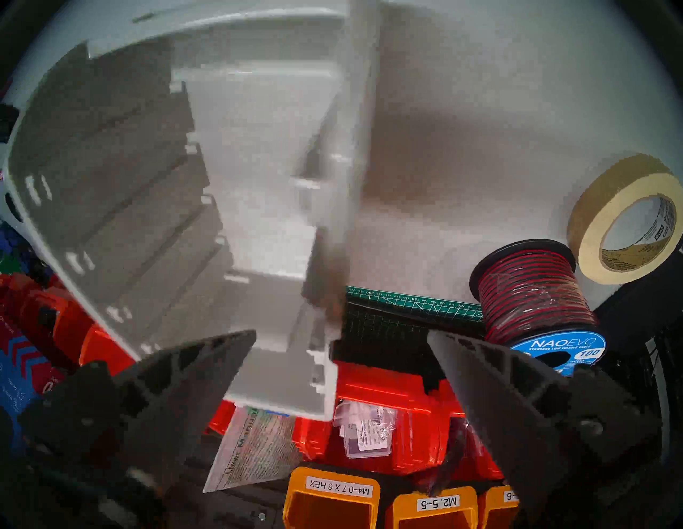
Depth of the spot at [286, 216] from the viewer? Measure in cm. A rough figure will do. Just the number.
23
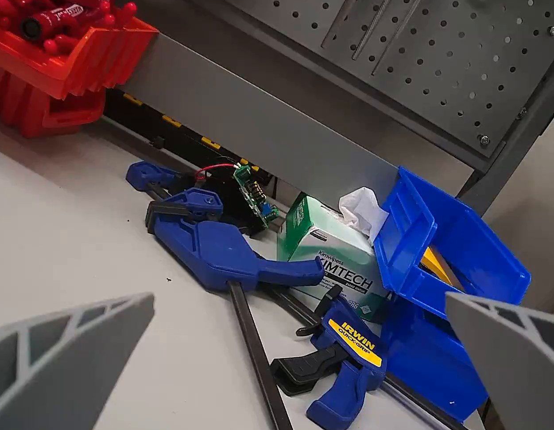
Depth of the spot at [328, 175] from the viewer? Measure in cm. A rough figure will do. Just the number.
51
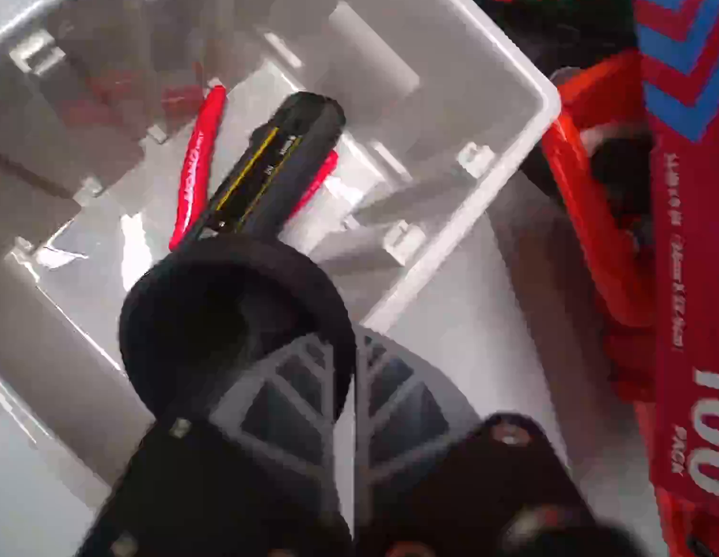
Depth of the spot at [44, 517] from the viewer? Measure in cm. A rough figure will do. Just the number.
21
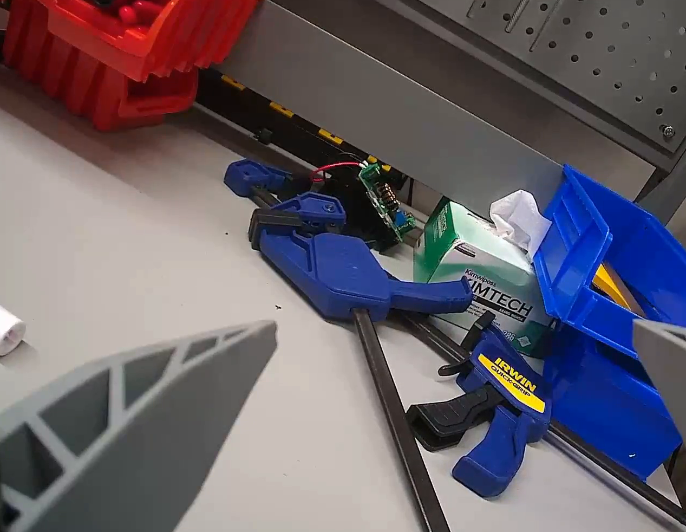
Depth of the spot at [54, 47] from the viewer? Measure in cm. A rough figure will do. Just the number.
44
